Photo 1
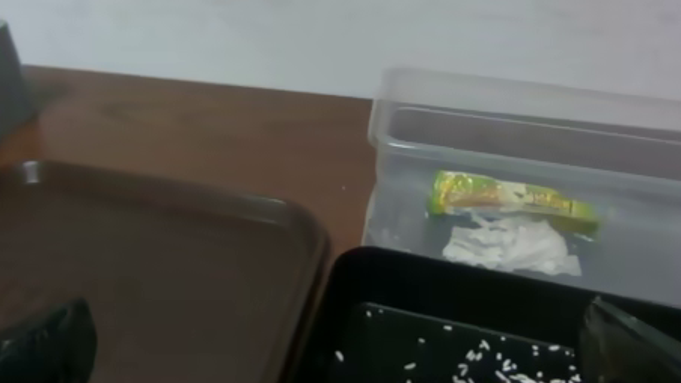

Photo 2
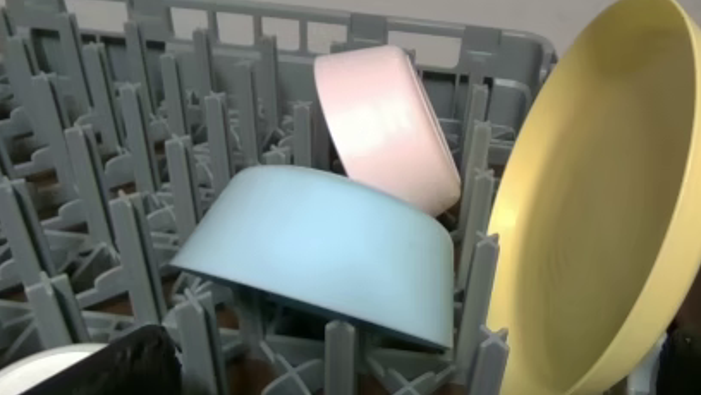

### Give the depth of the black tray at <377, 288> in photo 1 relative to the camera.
Roughly 0.32 metres from the viewpoint.

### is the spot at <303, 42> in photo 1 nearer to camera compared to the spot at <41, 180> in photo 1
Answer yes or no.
no

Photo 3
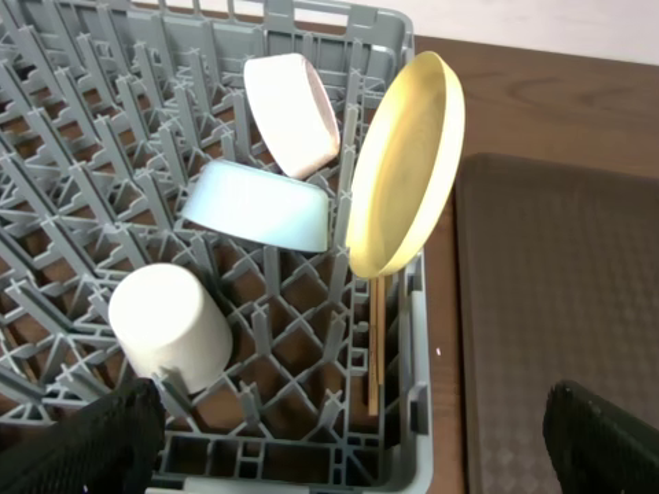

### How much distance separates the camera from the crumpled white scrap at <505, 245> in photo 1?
0.35 metres or so.

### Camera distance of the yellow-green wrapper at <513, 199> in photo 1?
About 0.37 metres.

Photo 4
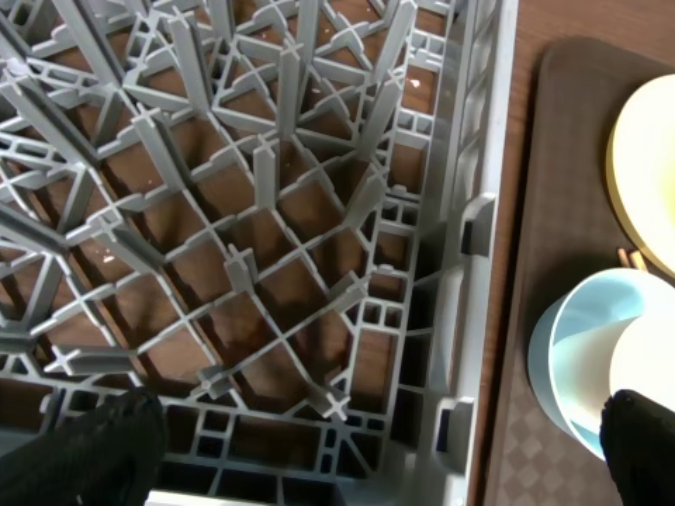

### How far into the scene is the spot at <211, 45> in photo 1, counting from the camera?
The camera is 0.59 metres from the spot at <211, 45> in photo 1.

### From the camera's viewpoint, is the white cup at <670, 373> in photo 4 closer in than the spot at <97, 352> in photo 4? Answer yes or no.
yes

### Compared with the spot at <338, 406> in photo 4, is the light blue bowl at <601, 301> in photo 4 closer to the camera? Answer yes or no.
no

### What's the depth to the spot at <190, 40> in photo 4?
The camera is 0.23 metres from the spot at <190, 40> in photo 4.

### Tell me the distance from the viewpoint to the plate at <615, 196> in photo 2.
Depth: 0.24 metres.

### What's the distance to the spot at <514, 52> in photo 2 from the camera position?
It's roughly 0.44 metres from the lens.

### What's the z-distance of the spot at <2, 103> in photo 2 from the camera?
0.50 metres or so.

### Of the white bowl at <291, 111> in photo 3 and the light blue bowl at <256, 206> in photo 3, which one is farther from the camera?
The white bowl is deeper.

